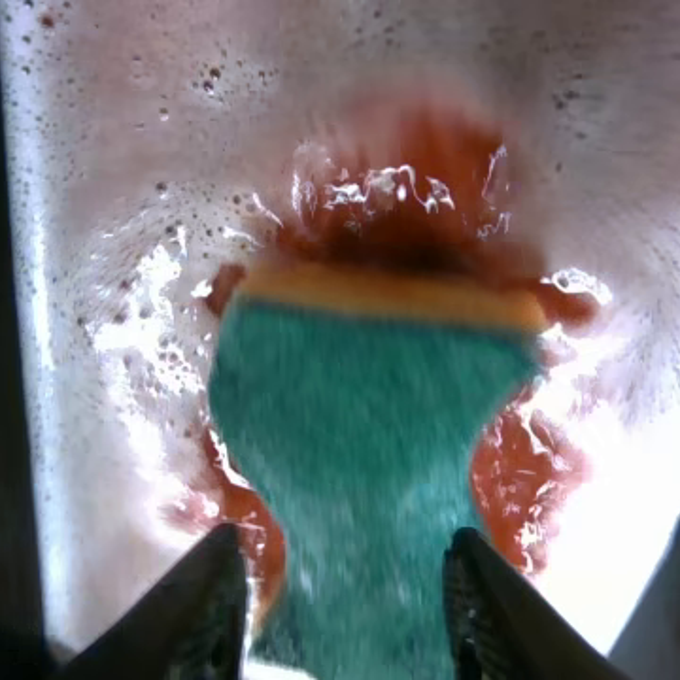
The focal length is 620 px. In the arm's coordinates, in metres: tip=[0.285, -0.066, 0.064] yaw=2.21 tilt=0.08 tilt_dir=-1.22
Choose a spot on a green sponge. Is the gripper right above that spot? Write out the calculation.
Green sponge: at (371, 365)
Where the gripper would land: (356, 426)
Offset right in the image ~ 0.003 m
Offset up in the image ~ 0.014 m
Image right, in the arm's axes = (cos(yaw), sin(yaw)) = (cos(2.21), sin(2.21)) = (-0.597, 0.803)
Image up, in the arm's axes = (-sin(yaw), cos(yaw)) = (-0.803, -0.597)
Move = offset right * image right + offset up * image up = 0.003 * (-0.597, 0.803) + 0.014 * (-0.803, -0.597) = (-0.013, -0.006) m
New position = tip + move = (0.285, -0.066) + (-0.013, -0.006) = (0.272, -0.072) m
Length of the move = sqrt((-0.013)**2 + (-0.006)**2) = 0.014 m
Lined up (within 0.02 m)? 0.014 < 0.02, so yes
